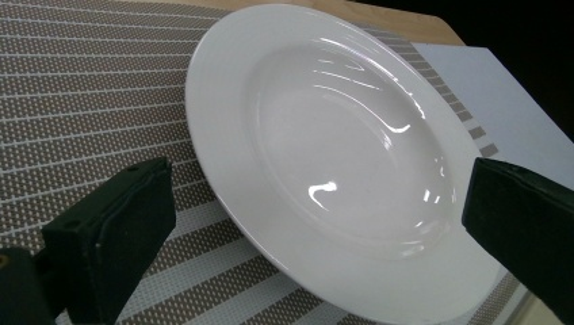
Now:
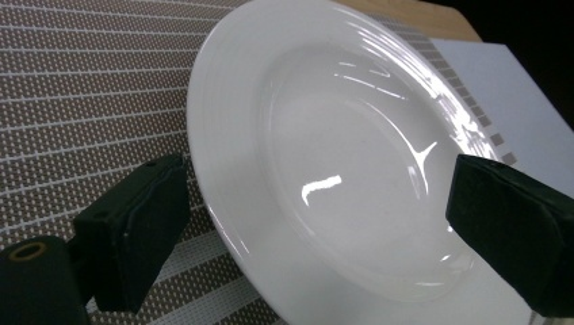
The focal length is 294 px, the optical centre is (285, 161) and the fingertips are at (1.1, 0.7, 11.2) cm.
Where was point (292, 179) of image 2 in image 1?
[287, 172]
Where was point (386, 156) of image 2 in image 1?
[366, 140]
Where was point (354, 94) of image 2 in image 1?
[333, 87]
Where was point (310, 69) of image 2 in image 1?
[291, 67]
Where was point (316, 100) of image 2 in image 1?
[298, 94]
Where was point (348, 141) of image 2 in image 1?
[331, 130]
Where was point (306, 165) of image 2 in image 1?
[299, 159]
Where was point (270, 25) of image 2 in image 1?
[253, 30]
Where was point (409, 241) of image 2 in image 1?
[391, 210]
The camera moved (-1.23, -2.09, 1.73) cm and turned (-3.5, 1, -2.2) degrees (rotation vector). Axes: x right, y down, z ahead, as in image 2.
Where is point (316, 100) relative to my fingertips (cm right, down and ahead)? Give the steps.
Same point in image 1: (298, 94)
Lens distortion: small
Corrected for the turn = (298, 94) rotated by (3.5, -1, 2.2) degrees = (296, 75)
Shift in y = 75 − 100 = -25 px
Pixels from centre = 75 − 161 = -86 px
Depth = (focal length × move down − pixels from centre × move ahead) / shift = (294 × (-2.09) − (-86) × 1.73) / (-25) = (-614.46 − (-148.78)) / (-25) = -465.68 / (-25) = 18.6 cm
Right of the camera = (x − centre x) × depth / focal length = (316 − 285) × 18.6 / 294 = 2.0 cm
Down from the camera = (y − centre y) × depth / focal length = (100 − 161) × 18.6 / 294 = -3.9 cm
From the fingertips = (right, down, depth) − fingertips = (2.0, -3.9, 18.6) − (1.1, 0.7, 11.2) = (0.9, -4.6, 7.4) cm
Between the fingers? no
